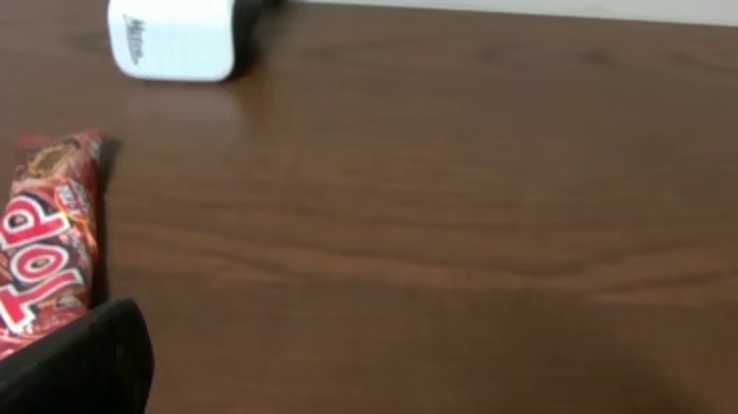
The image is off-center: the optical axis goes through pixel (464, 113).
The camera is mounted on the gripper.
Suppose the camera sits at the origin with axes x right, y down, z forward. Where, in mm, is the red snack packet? (-197, 63, 303)
